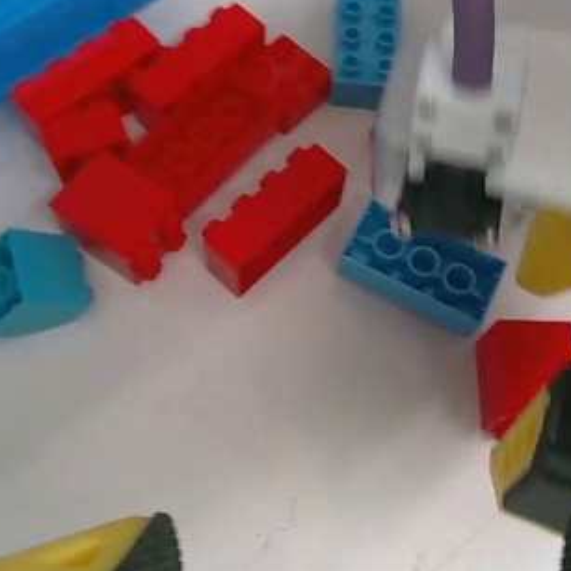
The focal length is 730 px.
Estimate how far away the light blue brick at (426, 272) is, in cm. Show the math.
Actual size ≈ 6.4 cm
Opposite edges: (350, 238), (490, 301)
Apparent size = √((490 - 350)² + (301 - 238)²) = 154 px
Depth = focal length · actual size / apparent size = 730 · 6.4 / 154 = 30.3 cm
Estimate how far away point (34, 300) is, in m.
0.267
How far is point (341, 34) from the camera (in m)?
0.338
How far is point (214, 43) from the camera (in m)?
0.317
